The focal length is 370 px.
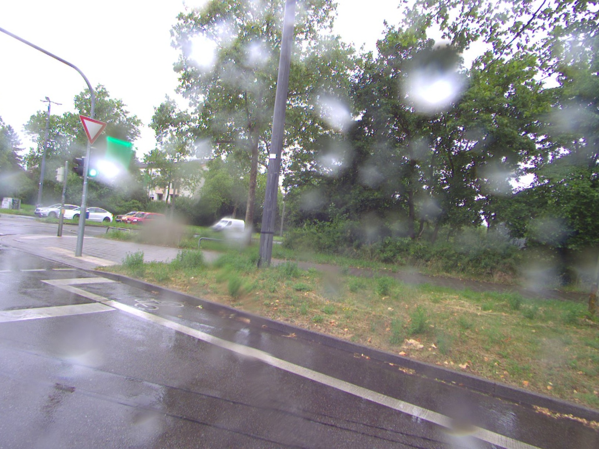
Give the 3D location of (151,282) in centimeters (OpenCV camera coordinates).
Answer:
(-327, 123, 795)

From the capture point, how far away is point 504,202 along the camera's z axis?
14704 mm

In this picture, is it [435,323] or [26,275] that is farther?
[26,275]

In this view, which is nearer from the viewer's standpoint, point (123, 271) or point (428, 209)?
point (123, 271)

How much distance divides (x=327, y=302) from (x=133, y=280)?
14.0ft

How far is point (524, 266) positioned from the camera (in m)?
13.6

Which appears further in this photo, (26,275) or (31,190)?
(31,190)

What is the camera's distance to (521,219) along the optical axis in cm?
1427

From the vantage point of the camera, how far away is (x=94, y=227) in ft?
85.0

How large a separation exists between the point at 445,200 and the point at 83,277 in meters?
15.9

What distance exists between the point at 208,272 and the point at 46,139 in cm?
3608

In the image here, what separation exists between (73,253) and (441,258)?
514 inches

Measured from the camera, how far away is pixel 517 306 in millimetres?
7478

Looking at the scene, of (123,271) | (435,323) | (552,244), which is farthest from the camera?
(552,244)

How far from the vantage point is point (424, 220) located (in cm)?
1989

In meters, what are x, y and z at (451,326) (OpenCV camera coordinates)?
(2.46, 1.60, 6.08)

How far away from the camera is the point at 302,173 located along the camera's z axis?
1247 inches

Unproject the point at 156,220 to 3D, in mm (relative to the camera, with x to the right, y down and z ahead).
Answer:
(-15089, -378, 38148)

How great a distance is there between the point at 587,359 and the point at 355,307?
11.2 ft

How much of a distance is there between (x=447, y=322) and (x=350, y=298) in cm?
205

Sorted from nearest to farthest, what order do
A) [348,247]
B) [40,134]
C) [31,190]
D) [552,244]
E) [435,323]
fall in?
[435,323]
[552,244]
[348,247]
[40,134]
[31,190]

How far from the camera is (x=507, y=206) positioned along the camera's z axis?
14.7m

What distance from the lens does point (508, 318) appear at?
6.80 meters
